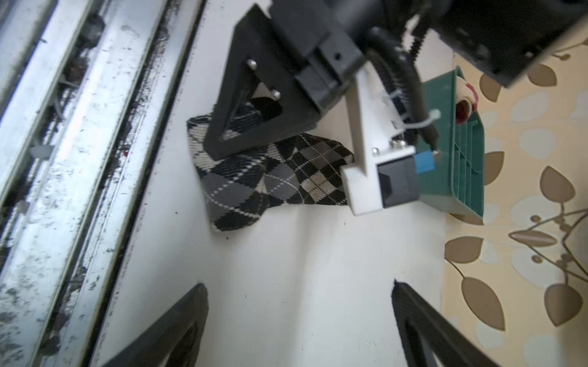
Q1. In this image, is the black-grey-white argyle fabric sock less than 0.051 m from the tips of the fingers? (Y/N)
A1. N.

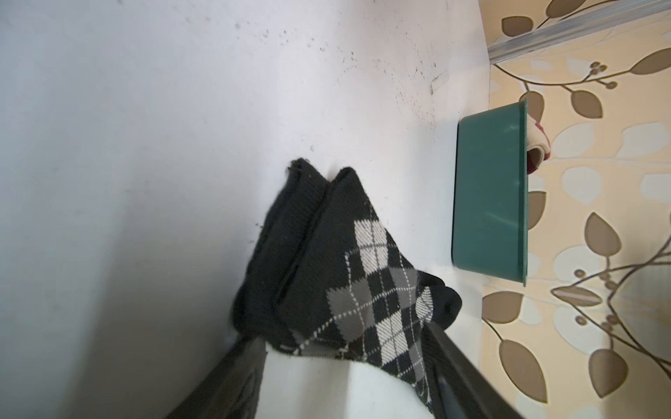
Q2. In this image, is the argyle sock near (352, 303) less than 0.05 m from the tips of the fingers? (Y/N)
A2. Y.

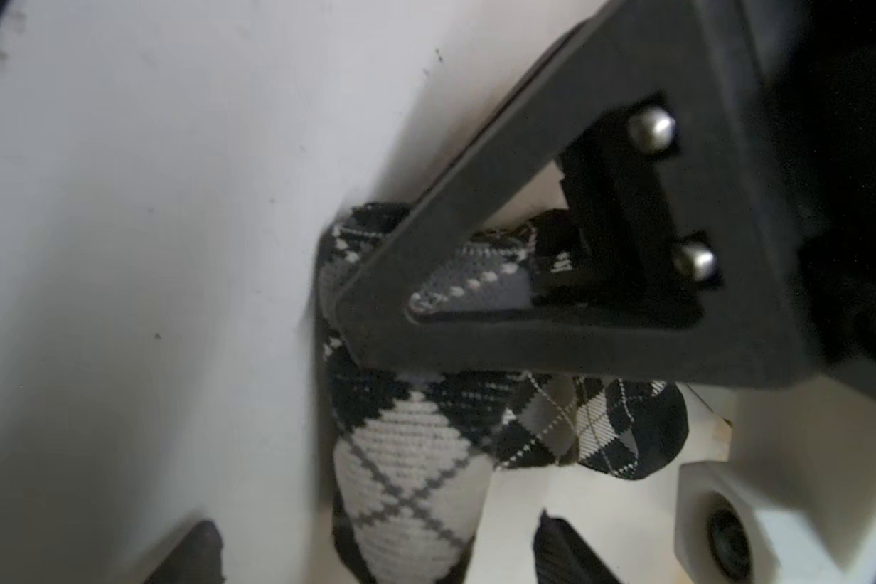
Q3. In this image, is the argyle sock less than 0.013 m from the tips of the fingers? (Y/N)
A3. N.

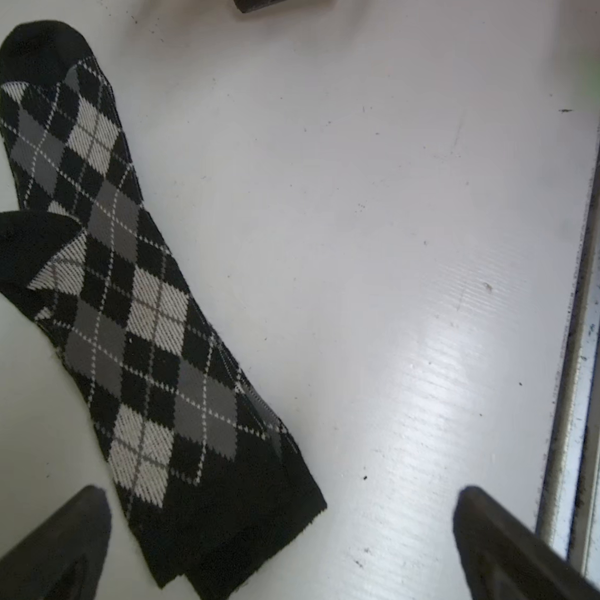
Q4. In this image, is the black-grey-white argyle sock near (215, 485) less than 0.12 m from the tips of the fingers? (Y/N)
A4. Y.

